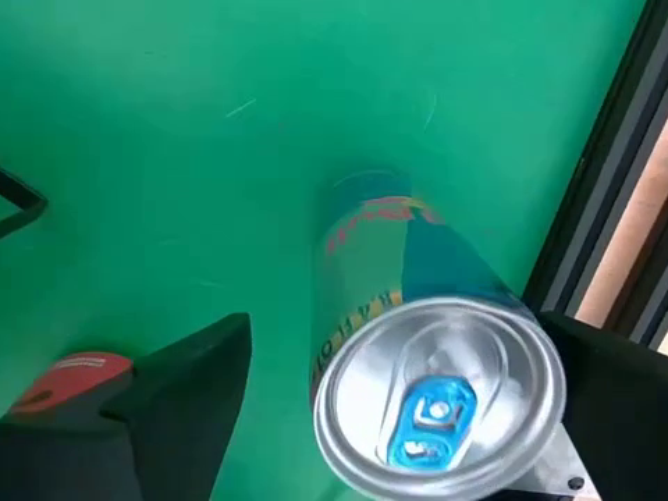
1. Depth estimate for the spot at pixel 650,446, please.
7 centimeters.
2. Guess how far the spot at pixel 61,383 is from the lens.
Its depth is about 21 centimeters.
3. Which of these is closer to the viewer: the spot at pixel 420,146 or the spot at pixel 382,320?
Should be the spot at pixel 382,320.
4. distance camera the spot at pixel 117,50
19 centimeters or so.
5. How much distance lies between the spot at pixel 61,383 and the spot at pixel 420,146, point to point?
~20 centimeters
